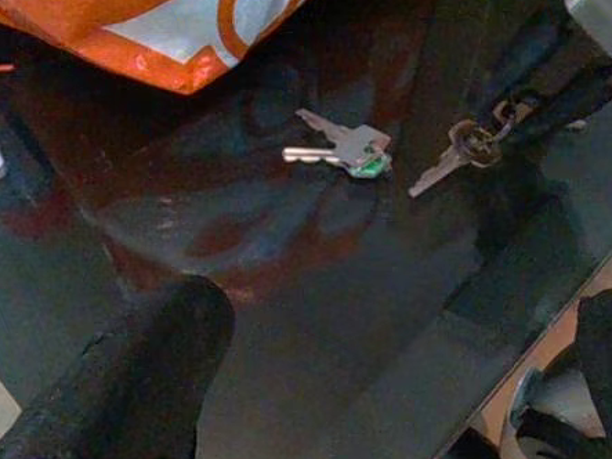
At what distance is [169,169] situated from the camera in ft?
0.885

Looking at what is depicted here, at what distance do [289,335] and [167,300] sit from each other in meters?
0.146

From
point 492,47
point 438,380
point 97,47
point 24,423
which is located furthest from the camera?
point 492,47

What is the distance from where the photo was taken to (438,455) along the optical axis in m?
0.203

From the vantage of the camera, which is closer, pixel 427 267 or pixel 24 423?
pixel 24 423

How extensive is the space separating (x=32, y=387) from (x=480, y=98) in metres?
0.236

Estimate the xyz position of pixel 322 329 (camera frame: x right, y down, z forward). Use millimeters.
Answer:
(6, 41, 227)

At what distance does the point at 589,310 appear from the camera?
0.311 feet

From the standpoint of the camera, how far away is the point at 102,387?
66mm

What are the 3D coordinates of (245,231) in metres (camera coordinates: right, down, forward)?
(-0.027, 0.002, 0.251)

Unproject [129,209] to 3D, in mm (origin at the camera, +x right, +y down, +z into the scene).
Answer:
(-80, -8, 260)

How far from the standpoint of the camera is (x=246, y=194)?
10.26 inches

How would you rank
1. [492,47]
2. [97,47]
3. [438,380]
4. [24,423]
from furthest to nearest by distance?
[492,47], [97,47], [438,380], [24,423]

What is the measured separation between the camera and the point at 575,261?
236mm

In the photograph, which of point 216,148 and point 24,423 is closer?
point 24,423

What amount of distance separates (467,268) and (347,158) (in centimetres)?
7.5

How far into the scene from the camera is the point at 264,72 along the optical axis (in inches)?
11.65

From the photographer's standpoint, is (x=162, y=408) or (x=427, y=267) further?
(x=427, y=267)

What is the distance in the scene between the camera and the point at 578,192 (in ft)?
0.831

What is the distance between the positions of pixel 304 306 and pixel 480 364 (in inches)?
2.95

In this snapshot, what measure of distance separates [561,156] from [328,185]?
114 mm

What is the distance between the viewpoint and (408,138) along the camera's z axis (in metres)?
0.269

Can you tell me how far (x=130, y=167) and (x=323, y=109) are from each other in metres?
0.096
